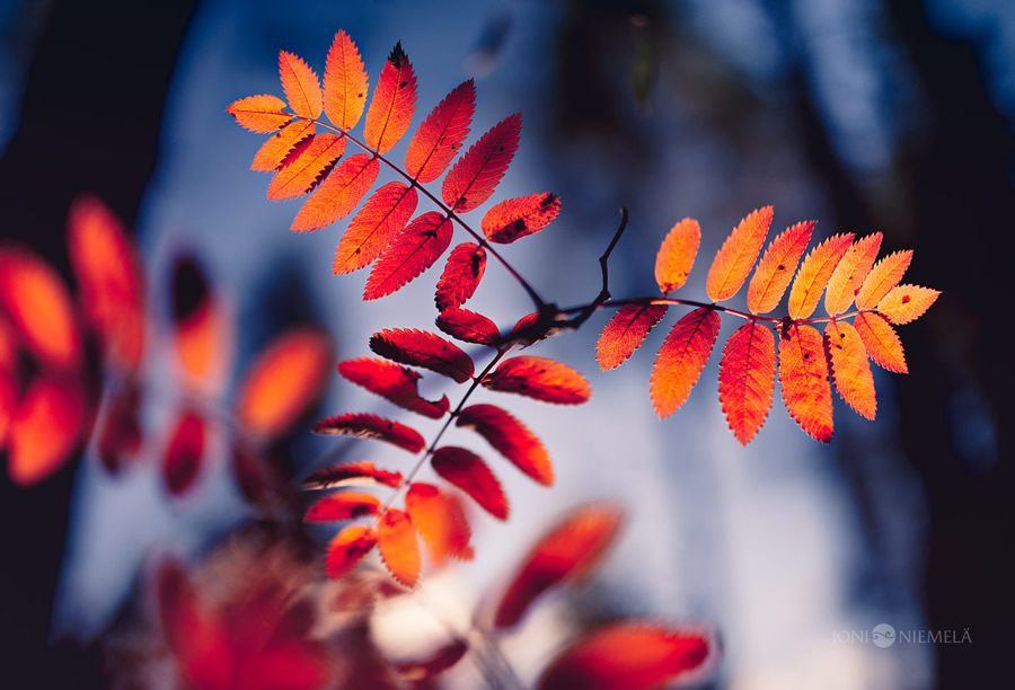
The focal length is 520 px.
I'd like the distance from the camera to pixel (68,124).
4.8 inches.
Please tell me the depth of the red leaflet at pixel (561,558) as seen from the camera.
5.7 inches.
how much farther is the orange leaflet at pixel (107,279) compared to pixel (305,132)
2.0 inches.
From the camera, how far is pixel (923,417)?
8.0 inches.
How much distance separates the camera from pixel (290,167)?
3.0 inches.
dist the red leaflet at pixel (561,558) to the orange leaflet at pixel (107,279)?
5.3 inches.
